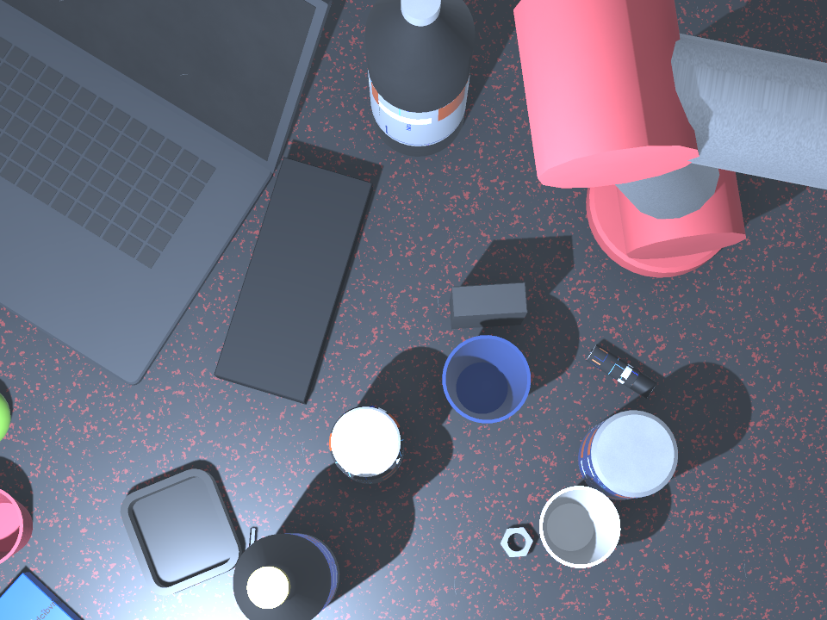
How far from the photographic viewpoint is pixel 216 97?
141.5cm

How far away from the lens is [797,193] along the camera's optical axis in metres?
1.46

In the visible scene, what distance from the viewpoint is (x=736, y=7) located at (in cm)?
148.6

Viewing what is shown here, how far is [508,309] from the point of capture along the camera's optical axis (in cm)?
135.5

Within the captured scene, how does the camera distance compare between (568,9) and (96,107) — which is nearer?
(568,9)

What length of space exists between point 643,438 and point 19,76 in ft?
2.20

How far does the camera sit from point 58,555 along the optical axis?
1411mm

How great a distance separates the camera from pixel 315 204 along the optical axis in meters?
1.43

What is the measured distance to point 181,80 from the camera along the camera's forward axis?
1422 millimetres

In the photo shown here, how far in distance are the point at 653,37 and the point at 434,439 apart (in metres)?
0.56

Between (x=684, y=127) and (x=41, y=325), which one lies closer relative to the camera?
(x=684, y=127)

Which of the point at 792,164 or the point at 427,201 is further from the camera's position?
the point at 427,201

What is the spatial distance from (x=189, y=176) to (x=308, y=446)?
275 mm

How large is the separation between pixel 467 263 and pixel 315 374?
0.17 m

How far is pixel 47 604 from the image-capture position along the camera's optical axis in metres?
1.38

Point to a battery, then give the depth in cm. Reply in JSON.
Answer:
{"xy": [621, 371], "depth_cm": 141.8}

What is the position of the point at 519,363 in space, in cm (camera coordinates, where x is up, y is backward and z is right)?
(-4.7, -136.4, 9.3)

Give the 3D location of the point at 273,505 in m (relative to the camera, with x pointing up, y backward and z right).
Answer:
(-0.179, -1.418, -0.128)
